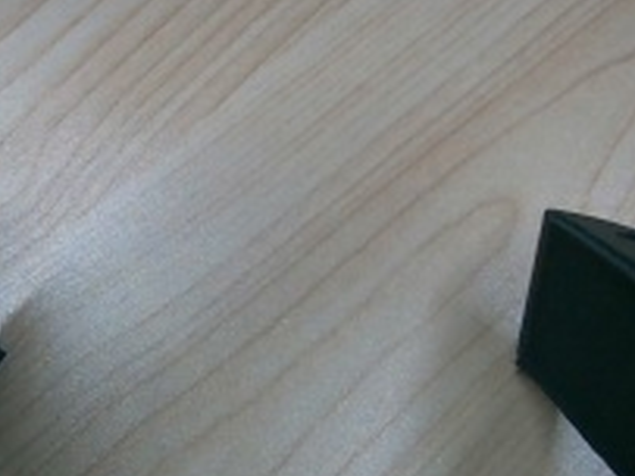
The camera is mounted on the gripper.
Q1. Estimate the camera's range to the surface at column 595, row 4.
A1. That's 14.5 cm.

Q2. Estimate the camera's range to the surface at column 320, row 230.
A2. That's 11.4 cm.

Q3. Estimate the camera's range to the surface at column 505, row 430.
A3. That's 10.4 cm.

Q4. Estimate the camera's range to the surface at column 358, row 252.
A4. That's 11.3 cm.

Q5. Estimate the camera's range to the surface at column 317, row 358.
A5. That's 10.4 cm.

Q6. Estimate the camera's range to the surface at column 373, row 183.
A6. That's 11.9 cm.

